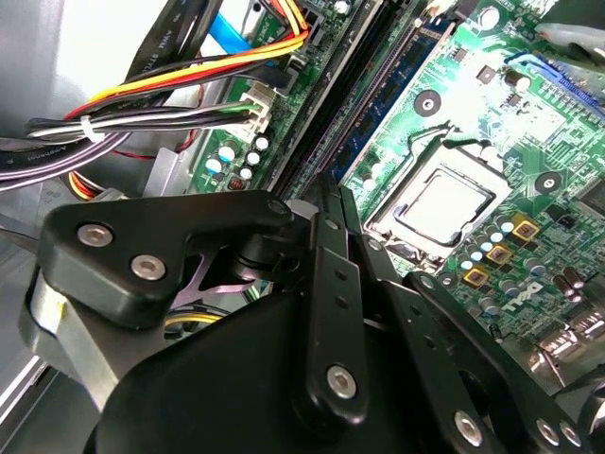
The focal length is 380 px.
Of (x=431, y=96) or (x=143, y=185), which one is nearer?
(x=431, y=96)

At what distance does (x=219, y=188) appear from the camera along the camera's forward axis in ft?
0.655

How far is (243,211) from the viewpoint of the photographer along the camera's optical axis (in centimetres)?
10.6

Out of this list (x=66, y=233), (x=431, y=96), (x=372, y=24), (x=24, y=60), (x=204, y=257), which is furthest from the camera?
(x=24, y=60)

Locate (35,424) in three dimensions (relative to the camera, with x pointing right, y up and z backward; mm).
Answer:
(-137, -103, -191)

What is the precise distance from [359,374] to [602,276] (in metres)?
0.215

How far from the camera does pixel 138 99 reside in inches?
5.01

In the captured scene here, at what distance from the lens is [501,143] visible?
0.574ft

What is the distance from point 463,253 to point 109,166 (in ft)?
0.675

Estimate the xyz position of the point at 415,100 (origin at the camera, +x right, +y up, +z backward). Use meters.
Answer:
(0.051, 0.056, -0.167)

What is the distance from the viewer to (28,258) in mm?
152

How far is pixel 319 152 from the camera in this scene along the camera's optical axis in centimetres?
18.1

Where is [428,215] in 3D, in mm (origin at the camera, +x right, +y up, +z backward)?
(66, 5, -193)

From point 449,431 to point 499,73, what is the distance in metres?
0.151

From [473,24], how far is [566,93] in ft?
0.174

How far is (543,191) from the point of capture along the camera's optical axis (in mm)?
186

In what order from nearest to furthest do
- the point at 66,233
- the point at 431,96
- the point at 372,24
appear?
the point at 66,233 < the point at 372,24 < the point at 431,96

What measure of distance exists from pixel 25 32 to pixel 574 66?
23.6cm

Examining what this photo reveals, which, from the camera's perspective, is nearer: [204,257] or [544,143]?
[204,257]

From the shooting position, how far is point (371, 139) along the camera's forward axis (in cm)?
17.6

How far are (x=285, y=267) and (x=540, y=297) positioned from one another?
0.188 m

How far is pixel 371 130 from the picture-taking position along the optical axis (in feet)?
0.573

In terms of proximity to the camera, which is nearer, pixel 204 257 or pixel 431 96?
pixel 204 257
